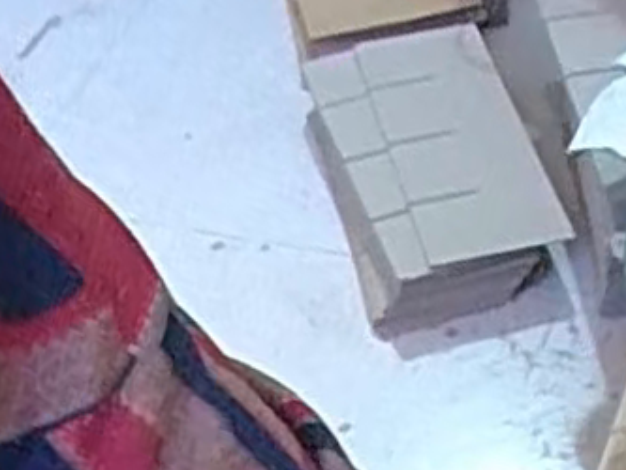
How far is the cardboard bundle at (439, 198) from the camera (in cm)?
119.3
